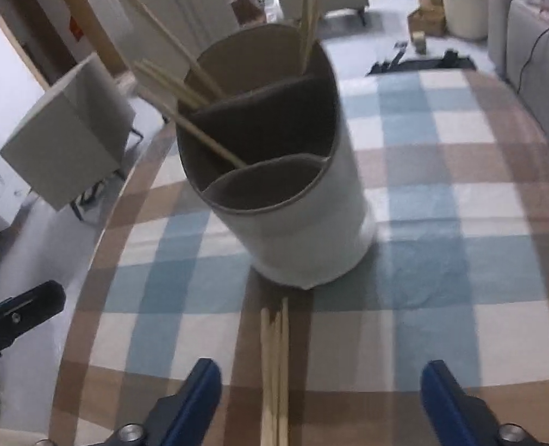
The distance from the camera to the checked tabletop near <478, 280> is two hundred twenty-four millimetres.
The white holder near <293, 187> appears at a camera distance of two hundred six millimetres.
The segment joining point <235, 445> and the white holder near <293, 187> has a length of one hundred ninety-three millimetres.
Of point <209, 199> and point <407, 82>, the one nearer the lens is point <209, 199>.
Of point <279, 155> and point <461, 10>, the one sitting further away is point <461, 10>.
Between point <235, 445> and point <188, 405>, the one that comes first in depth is point <188, 405>.
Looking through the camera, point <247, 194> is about two hundred seventeen millimetres away.
